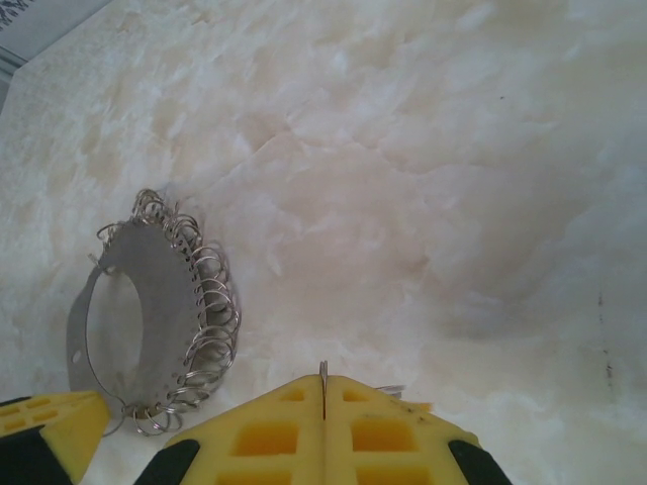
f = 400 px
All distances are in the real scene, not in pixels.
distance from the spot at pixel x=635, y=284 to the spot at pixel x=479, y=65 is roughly 0.120 m
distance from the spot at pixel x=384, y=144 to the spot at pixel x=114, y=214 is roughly 0.262 m
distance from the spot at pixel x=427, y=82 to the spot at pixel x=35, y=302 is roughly 0.419 m
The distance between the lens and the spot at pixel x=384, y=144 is 0.211 m.
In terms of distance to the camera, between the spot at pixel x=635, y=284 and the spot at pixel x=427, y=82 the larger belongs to the spot at pixel x=427, y=82.
